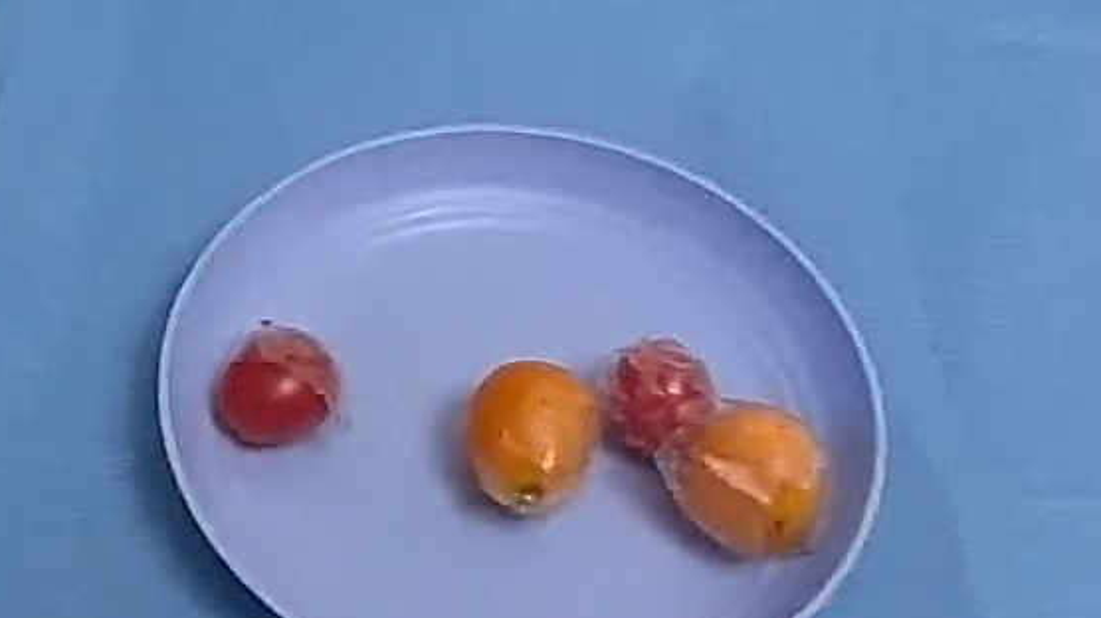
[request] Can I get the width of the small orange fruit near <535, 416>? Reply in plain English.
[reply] The estimated width of the small orange fruit near <535, 416> is 1.3 inches.
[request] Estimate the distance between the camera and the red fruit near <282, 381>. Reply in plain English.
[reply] In camera coordinates, the red fruit near <282, 381> has a depth of 15.4 inches.
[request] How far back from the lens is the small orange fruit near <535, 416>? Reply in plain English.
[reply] The small orange fruit near <535, 416> appears at a camera distance of 14.9 inches.
